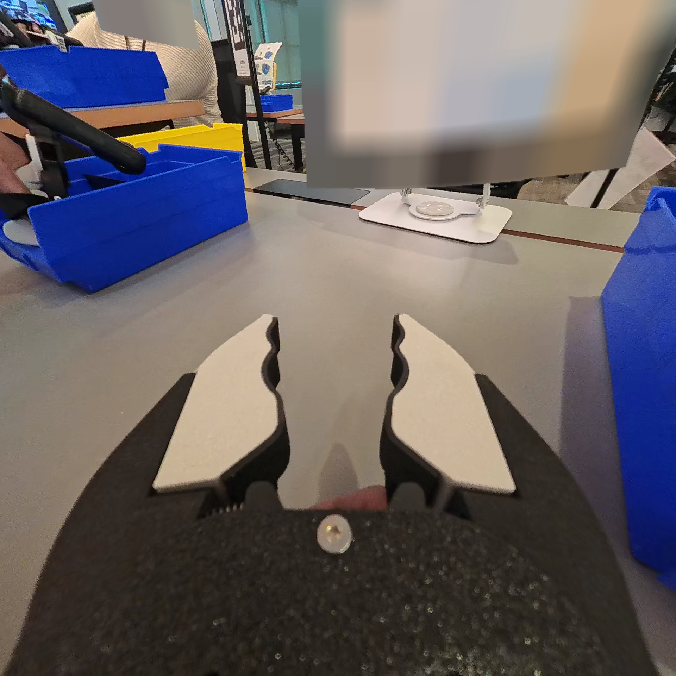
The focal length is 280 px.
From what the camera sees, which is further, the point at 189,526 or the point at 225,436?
the point at 225,436

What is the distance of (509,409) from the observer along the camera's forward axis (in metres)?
0.08

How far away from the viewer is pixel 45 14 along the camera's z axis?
8.316 ft

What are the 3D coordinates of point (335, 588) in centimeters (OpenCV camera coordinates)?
(0.0, 3.8, 4.3)

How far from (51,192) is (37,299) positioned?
0.411ft

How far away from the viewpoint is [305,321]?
11.41 inches

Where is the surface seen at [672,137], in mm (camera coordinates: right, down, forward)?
(4776, -2866, 4047)

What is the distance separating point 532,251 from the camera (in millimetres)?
383

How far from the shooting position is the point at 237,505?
0.07 m

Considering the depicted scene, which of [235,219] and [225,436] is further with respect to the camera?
[235,219]

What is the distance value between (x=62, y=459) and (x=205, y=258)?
28.6 cm

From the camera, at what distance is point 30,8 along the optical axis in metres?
2.44

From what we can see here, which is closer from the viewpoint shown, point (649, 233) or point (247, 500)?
point (247, 500)

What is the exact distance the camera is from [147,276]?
0.37m

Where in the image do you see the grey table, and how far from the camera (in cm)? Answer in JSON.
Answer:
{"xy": [329, 278], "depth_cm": 35.1}

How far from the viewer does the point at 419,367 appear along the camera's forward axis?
9.3 centimetres

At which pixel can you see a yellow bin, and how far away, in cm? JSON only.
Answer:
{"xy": [205, 137], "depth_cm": 63.6}

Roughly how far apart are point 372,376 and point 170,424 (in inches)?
6.92

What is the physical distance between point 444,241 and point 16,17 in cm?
431.4

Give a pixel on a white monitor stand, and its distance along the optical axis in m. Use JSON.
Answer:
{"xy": [435, 219], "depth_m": 0.461}

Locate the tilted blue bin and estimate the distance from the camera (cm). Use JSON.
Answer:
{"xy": [146, 226], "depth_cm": 35.9}

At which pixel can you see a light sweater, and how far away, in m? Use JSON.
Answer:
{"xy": [194, 73], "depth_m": 0.879}
